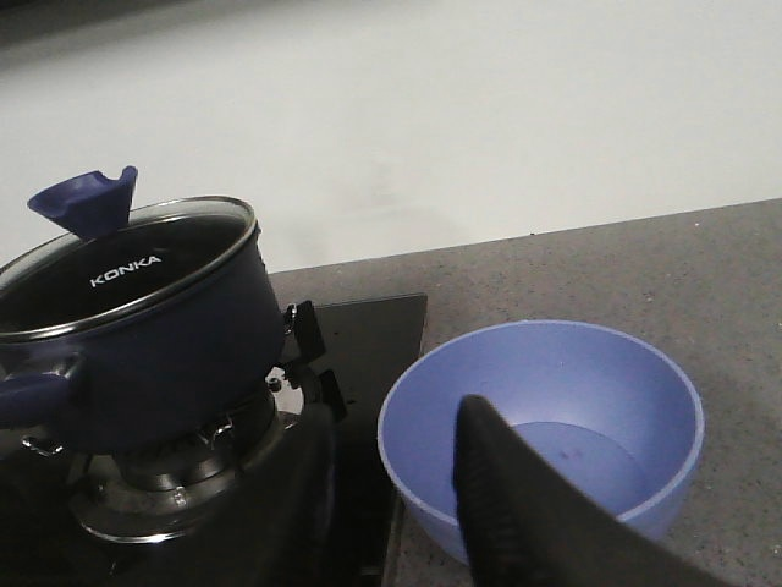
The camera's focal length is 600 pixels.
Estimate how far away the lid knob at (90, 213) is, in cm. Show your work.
Actual span ~ 3.9 cm
Edges: (79, 176), (97, 237)
Span in the image = sqrt((97 - 79)**2 + (237 - 176)**2) = 64 px
Depth = focal length * actual span / span in the image = 600 * 3.9 / 64 = 36.6 cm
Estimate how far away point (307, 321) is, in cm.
45.4
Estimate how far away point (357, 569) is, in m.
0.313
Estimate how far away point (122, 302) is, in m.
0.306
